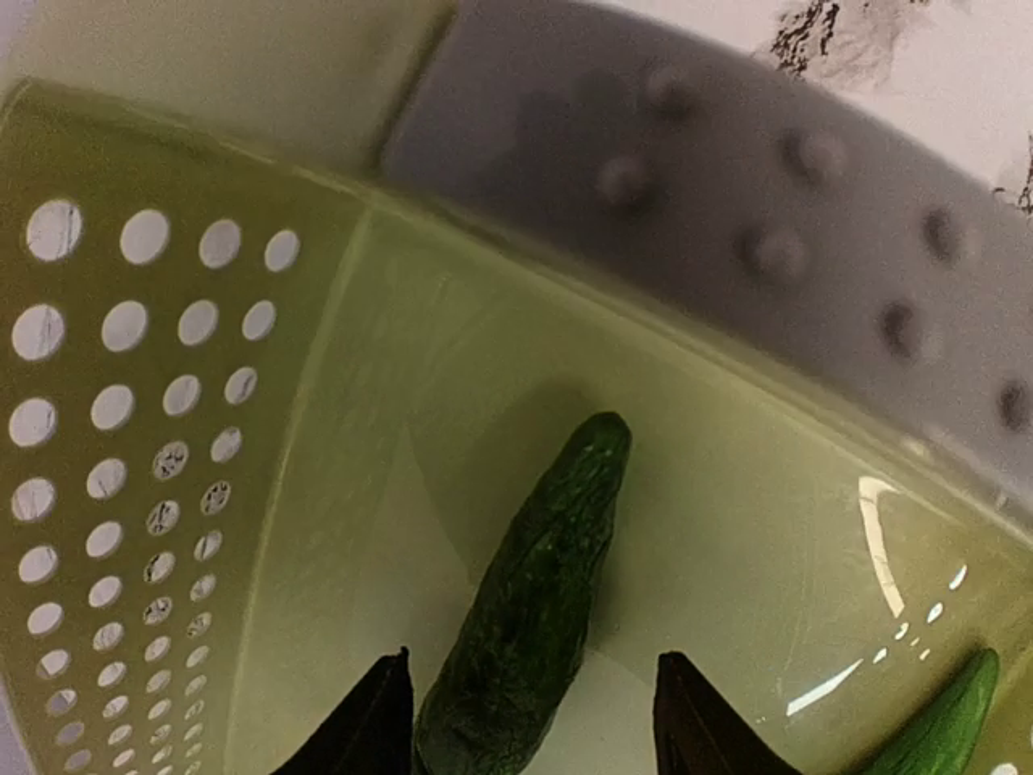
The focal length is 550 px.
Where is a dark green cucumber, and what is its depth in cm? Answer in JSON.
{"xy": [514, 661], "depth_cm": 9.0}
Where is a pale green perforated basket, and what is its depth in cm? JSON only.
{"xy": [367, 431], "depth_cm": 11.9}
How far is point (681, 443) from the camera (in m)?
0.099
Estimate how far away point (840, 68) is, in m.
0.081
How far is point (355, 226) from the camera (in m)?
0.111
